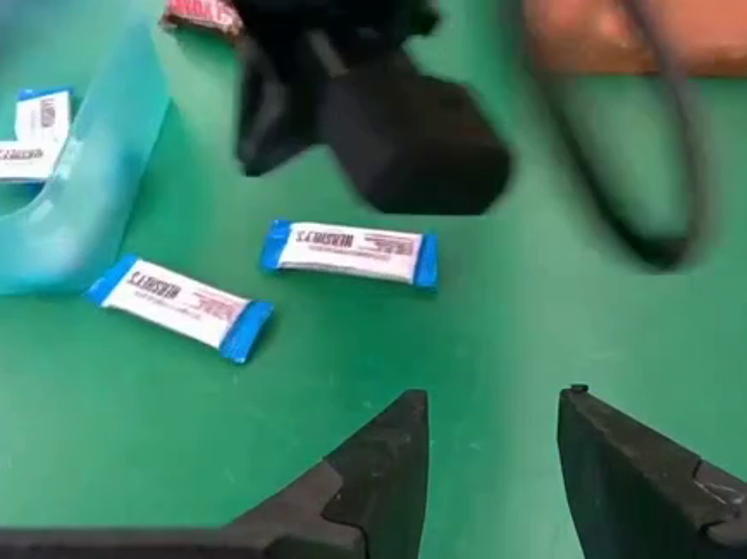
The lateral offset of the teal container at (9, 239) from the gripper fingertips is 207 mm left.
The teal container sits 249 mm from the camera.
